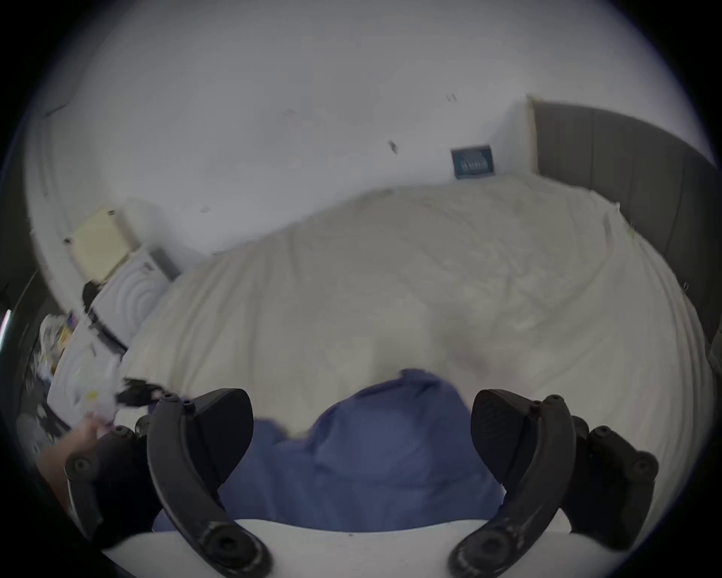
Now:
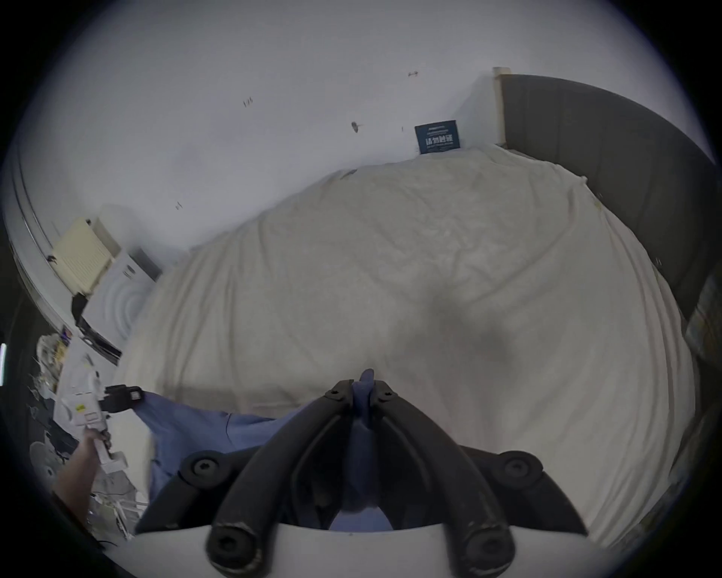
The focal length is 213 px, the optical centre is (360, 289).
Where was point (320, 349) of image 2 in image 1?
[360, 373]
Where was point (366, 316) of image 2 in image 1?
[414, 340]
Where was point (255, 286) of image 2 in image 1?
[283, 298]
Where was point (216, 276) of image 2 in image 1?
[238, 283]
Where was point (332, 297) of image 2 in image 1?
[375, 316]
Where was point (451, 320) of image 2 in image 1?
[508, 347]
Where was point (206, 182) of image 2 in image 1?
[236, 188]
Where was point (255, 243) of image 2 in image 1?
[284, 254]
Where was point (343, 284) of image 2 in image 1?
[387, 303]
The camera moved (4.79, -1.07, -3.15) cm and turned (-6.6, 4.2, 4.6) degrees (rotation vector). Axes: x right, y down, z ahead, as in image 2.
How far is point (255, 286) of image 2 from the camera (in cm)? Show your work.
Same point in image 1: (283, 298)
Lens distortion: too large to triangulate
Depth ≈ 46.8 cm
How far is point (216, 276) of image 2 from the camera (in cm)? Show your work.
Same point in image 1: (238, 283)
Lens distortion: too large to triangulate
Depth ≈ 59.5 cm
